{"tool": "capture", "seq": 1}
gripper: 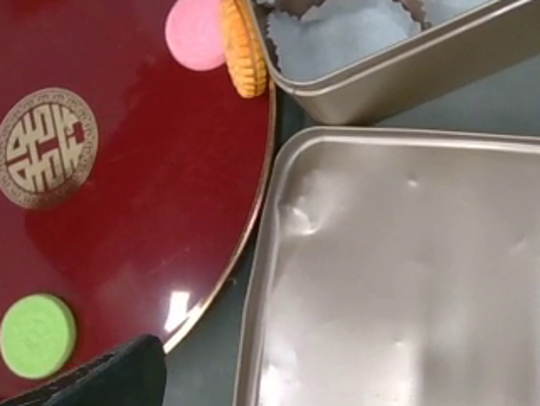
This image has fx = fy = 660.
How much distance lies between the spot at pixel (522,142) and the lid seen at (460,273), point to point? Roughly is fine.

Roughly 7 cm.

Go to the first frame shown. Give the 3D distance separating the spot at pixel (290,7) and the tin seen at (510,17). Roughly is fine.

11 cm

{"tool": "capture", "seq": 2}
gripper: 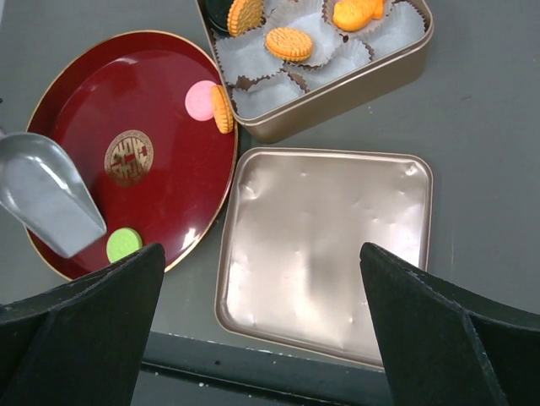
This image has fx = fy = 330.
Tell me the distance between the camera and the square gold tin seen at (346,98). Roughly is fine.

About 30 cm.

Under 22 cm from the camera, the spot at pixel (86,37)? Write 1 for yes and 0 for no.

0

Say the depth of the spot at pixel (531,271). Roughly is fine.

26 cm from the camera.

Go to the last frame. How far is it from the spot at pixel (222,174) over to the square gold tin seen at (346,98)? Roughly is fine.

Straight line: 14 cm.

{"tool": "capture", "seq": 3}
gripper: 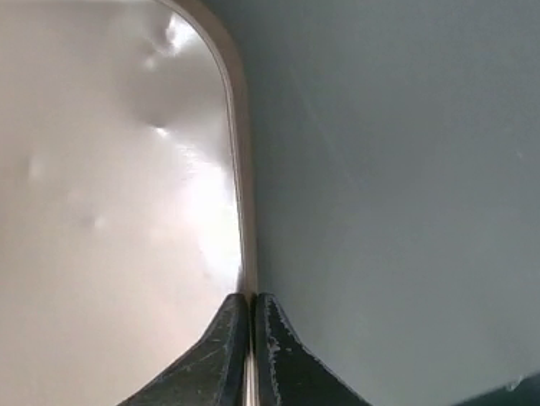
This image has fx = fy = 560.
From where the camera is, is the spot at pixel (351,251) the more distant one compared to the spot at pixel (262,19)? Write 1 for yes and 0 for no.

1

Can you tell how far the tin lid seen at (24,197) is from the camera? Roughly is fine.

I'd estimate 17 cm.

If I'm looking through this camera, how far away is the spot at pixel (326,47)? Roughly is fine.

Roughly 17 cm.

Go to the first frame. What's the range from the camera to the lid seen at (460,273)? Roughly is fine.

Approximately 30 cm.

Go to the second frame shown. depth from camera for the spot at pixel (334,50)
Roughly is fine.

Depth: 31 cm.

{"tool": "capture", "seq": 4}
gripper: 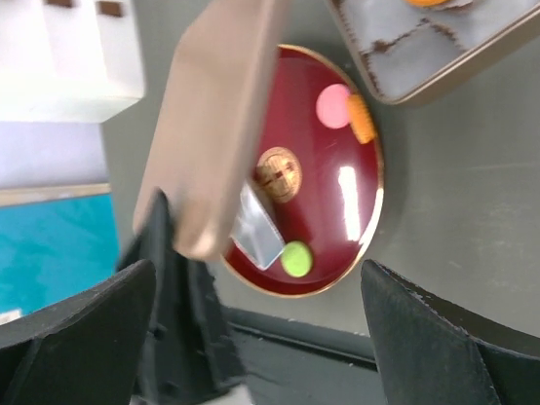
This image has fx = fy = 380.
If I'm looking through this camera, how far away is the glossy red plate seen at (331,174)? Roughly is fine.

43 cm or so.

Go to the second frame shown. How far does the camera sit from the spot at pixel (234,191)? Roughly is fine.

Looks like 34 cm.

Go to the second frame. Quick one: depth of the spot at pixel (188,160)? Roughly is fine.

Around 37 cm.

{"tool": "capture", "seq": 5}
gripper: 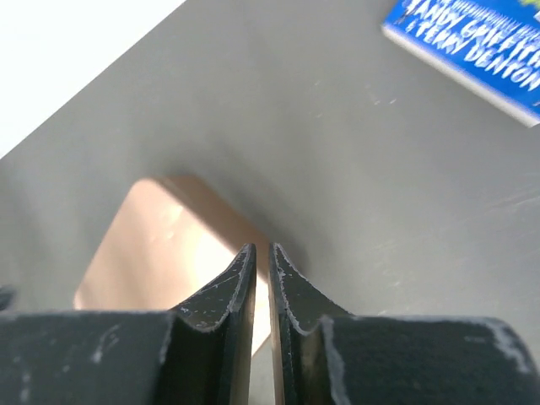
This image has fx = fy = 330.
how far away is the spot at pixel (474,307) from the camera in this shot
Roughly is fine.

That's 26 cm.

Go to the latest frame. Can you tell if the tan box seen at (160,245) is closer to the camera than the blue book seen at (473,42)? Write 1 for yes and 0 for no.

0

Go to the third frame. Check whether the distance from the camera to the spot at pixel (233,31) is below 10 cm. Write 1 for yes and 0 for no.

0

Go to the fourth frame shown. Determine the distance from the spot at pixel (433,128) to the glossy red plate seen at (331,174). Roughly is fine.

That's roughly 12 cm.

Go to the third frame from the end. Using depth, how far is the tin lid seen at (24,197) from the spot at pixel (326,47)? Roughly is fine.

Just about 10 cm.

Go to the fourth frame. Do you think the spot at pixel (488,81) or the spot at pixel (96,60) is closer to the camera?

The spot at pixel (488,81) is closest.

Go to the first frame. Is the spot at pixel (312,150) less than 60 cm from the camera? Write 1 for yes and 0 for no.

1

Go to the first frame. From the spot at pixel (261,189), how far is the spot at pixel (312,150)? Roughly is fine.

Estimated: 4 cm.

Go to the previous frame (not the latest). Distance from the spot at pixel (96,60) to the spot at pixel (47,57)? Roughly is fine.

About 7 cm apart.

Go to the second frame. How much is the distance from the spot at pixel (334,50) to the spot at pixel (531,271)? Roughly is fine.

I'd say 25 cm.

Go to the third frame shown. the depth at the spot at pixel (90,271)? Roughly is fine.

The spot at pixel (90,271) sits about 18 cm away.

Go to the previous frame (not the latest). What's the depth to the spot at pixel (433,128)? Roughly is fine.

Around 36 cm.

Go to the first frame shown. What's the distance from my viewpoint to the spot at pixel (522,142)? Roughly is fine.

That's 30 cm.

